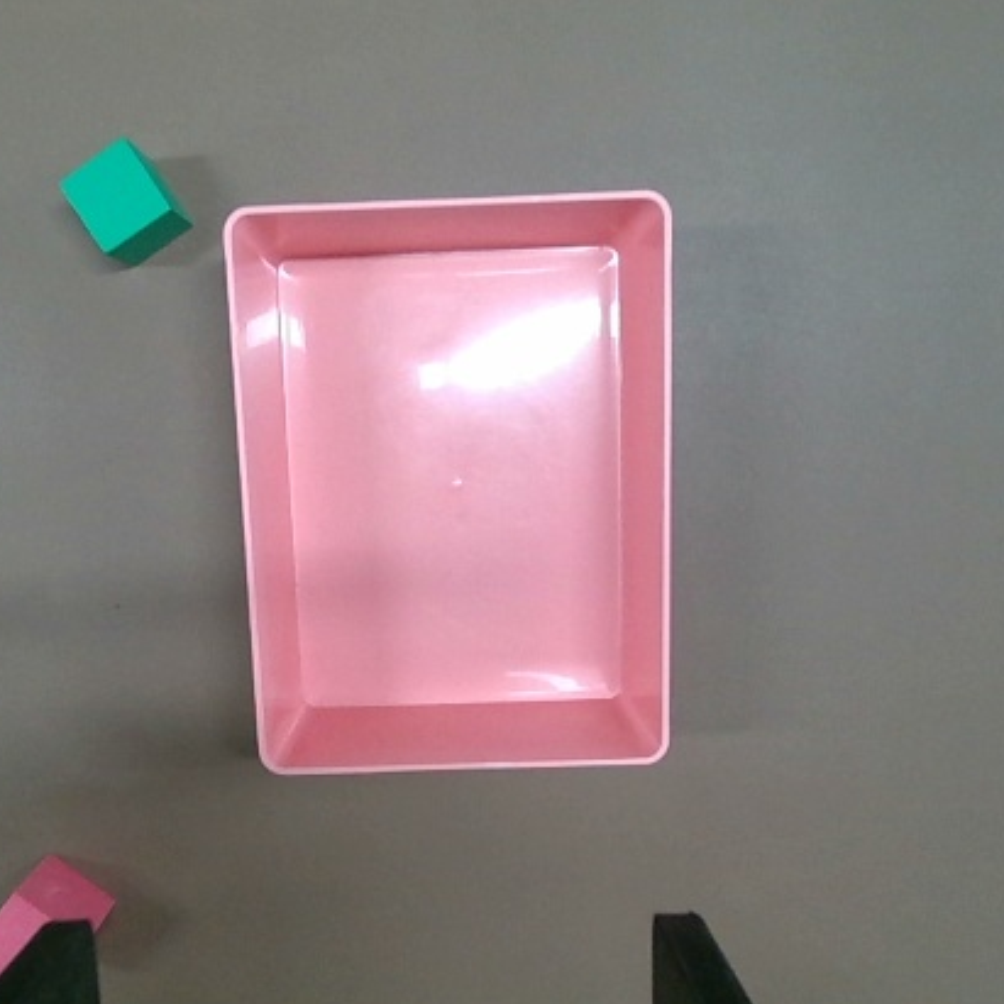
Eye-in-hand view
<question>Would you say the green cube at pixel (130, 213) is narrower than 4 cm?</question>
<answer>no</answer>
<question>With the green cube at pixel (130, 213) as the goal, is the required motion of the pink bin at pixel (450, 362) to the left or to the right in the image?</question>
<answer>left</answer>
